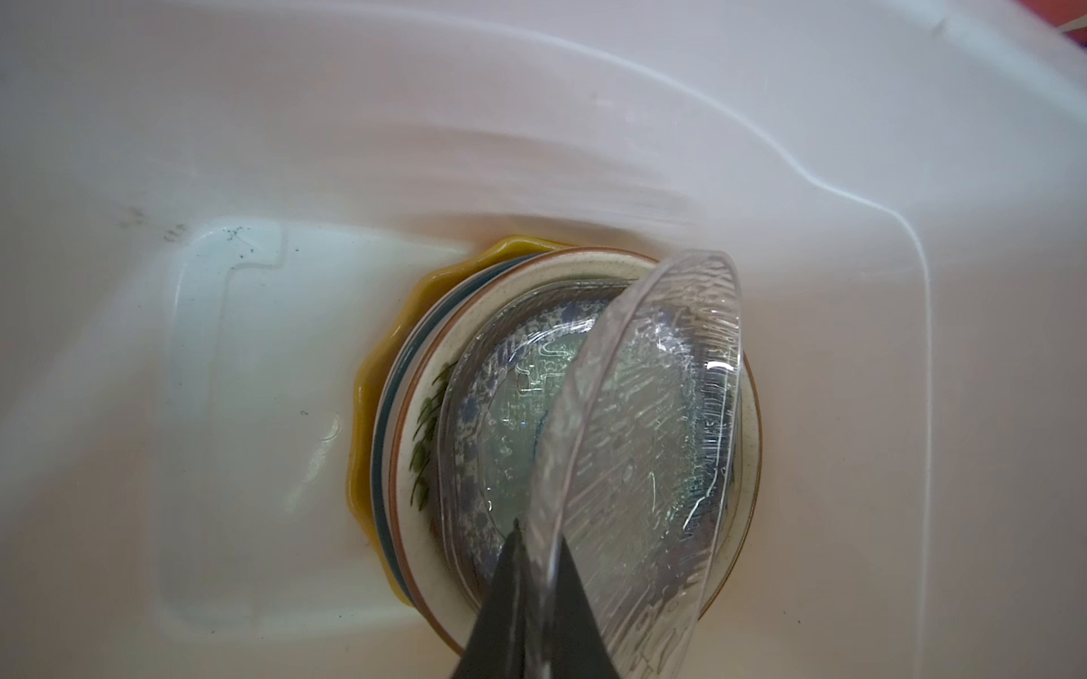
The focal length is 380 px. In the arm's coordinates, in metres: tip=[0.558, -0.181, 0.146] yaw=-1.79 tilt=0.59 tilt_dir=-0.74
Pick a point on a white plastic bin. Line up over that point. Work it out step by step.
White plastic bin: pixel (866, 230)
Where the gripper would land: (476, 466)
Offset right in the picture ≈ 0.132 m
Offset up in the picture ≈ 0.087 m
Picture right, in the arm's axes = (cos(yaw), sin(yaw)) = (cos(-1.79), sin(-1.79)) = (-0.217, -0.976)
Picture up, in the arm's axes = (-sin(yaw), cos(yaw)) = (0.976, -0.217)
Move = offset right * picture right + offset up * picture up = 0.132 * (-0.217, -0.976) + 0.087 * (0.976, -0.217) = (0.056, -0.148) m
New position = tip + move = (0.558, -0.181) + (0.056, -0.148) = (0.614, -0.329) m
Distance to move = sqrt(0.056^2 + (-0.148)^2) = 0.158 m
Lined up already (within 0.02 m)? 0.158 >= 0.02, so no
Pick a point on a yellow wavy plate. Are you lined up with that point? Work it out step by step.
Yellow wavy plate: pixel (360, 484)
Where the gripper would land: (476, 466)
Offset right in the picture ≈ -0.048 m
Offset up in the picture ≈ -0.009 m
Picture right, in the arm's axes = (cos(yaw), sin(yaw)) = (cos(-1.79), sin(-1.79)) = (-0.217, -0.976)
Picture up, in the arm's axes = (-sin(yaw), cos(yaw)) = (0.976, -0.217)
Move = offset right * picture right + offset up * picture up = -0.048 * (-0.217, -0.976) + (-0.009) * (0.976, -0.217) = (0.002, 0.049) m
New position = tip + move = (0.558, -0.181) + (0.002, 0.049) = (0.560, -0.132) m
Distance to move = sqrt(0.002^2 + 0.049^2) = 0.049 m
Lined up (within 0.02 m)? 0.049 >= 0.02, so no
